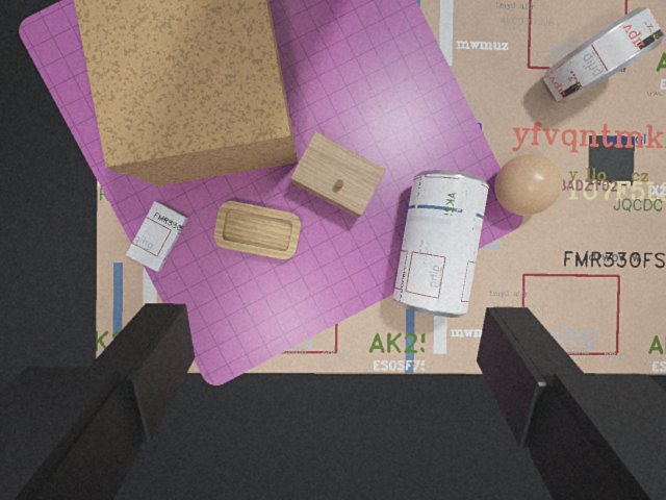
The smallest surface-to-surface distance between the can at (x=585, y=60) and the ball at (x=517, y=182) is 5.4 centimeters.
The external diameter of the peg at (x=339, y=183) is 0.7 centimeters.
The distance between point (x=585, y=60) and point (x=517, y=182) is 11.0 centimeters.
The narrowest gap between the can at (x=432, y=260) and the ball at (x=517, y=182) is 1.4 centimeters.
